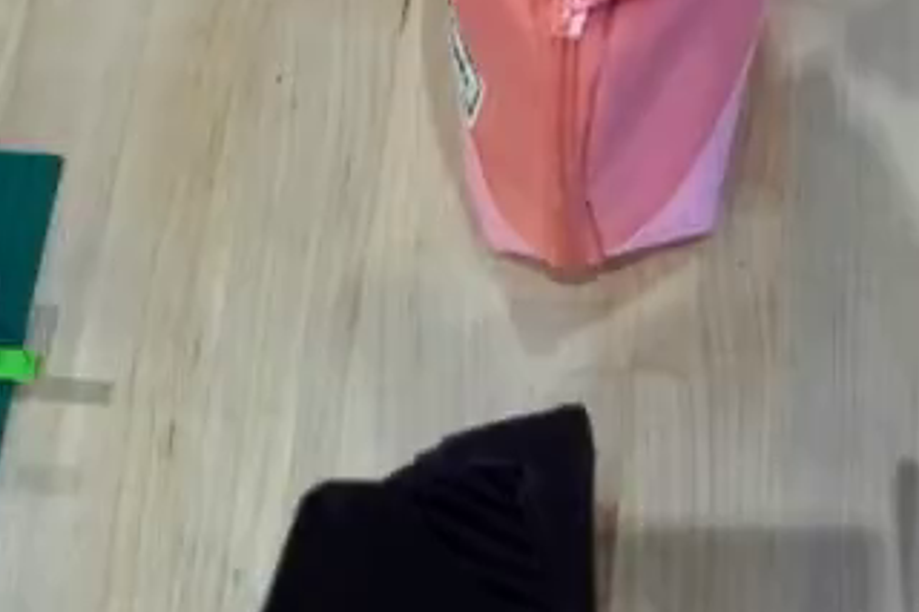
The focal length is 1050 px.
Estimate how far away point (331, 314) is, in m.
0.346
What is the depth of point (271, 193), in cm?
35.7
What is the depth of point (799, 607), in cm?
31.8
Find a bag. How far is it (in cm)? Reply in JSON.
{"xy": [601, 50], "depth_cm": 26.6}
